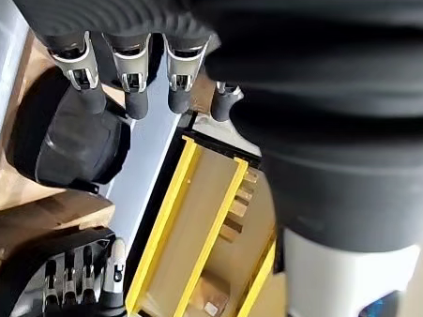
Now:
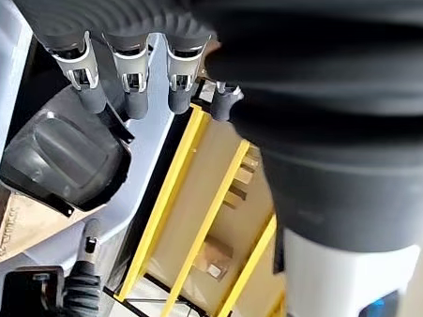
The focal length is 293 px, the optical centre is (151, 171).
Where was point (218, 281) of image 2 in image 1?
out of view
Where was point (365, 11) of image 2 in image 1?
on the gripper
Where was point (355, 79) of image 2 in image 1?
on the gripper
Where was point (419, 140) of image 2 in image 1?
on the gripper
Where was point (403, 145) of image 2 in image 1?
on the gripper
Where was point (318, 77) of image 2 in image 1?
on the gripper
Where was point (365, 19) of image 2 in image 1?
on the gripper
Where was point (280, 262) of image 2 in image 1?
on the gripper
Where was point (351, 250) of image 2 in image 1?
on the gripper
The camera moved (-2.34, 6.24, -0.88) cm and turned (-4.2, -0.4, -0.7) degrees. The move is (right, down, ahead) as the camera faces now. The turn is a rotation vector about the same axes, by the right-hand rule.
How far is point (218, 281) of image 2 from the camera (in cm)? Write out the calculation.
Same point in image 1: out of view, so can't triangulate
Depth ≈ 154.6 cm
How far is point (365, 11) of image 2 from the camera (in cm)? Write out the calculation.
Same point in image 1: it moves with the camera, so can't triangulate
Depth ≈ 4.3 cm
